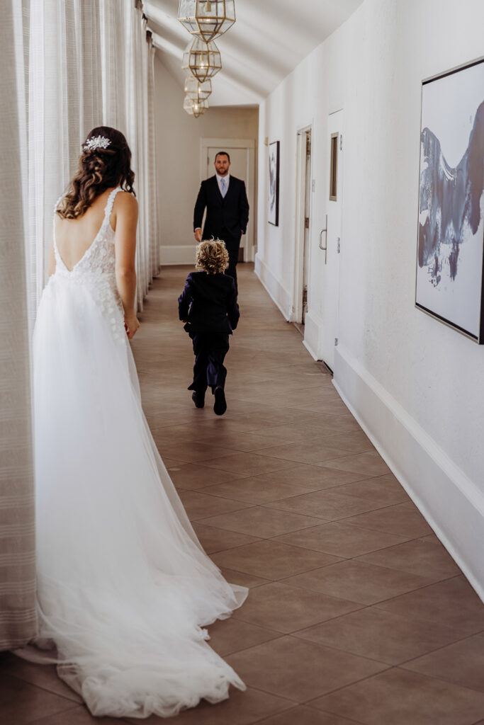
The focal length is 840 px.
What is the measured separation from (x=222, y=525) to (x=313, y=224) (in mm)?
5194

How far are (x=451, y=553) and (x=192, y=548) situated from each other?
1199 mm

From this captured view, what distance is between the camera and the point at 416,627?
311 centimetres

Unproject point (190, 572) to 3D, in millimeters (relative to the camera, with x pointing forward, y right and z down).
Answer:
(3316, -204, 827)

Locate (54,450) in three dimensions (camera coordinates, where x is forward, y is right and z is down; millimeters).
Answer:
(3240, -720, 339)

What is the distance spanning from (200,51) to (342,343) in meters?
3.00

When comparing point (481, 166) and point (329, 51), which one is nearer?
point (481, 166)

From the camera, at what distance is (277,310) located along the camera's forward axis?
1156 cm

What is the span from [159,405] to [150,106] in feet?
30.8

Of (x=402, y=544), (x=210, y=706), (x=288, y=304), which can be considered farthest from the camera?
(x=288, y=304)

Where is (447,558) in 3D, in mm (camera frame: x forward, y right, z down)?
(3750, 915, 876)

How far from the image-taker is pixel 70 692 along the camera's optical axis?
8.68ft

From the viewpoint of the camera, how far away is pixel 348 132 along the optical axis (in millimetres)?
6844

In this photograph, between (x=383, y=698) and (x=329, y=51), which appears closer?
(x=383, y=698)

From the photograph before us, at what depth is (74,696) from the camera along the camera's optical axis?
2.62 m

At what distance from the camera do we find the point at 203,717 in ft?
8.27

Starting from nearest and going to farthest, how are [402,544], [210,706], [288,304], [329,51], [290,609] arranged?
[210,706] < [290,609] < [402,544] < [329,51] < [288,304]

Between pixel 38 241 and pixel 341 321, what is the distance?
3491 millimetres

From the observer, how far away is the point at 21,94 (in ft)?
9.02

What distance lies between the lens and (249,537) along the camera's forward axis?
3943 mm

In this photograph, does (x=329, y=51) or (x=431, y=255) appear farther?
(x=329, y=51)

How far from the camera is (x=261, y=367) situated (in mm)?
7930

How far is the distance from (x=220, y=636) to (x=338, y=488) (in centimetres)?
177
